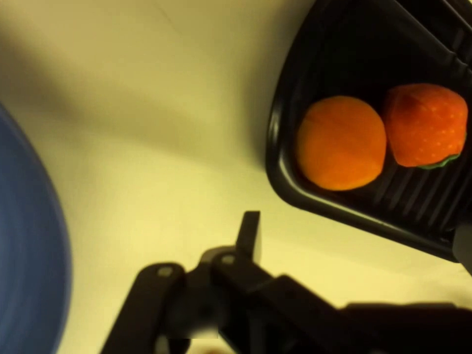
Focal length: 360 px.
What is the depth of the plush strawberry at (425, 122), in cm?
22.1
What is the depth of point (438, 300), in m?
0.352
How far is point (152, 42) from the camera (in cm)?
17.2
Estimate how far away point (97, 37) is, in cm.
16.2
